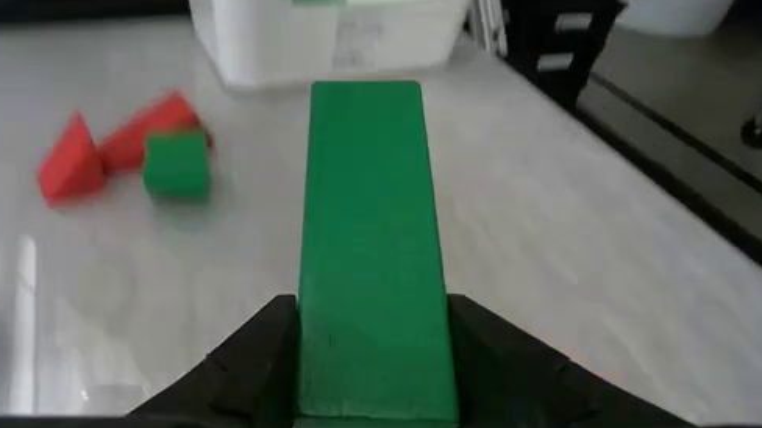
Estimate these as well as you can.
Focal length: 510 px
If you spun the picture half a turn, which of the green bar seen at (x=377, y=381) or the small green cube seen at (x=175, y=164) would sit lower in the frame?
the small green cube
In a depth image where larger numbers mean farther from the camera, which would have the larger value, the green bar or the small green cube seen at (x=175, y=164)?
the small green cube
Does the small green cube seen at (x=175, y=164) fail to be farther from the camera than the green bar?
no
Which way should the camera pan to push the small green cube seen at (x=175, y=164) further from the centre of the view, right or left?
right
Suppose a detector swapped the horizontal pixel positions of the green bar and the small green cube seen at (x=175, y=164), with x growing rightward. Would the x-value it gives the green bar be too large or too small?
too small
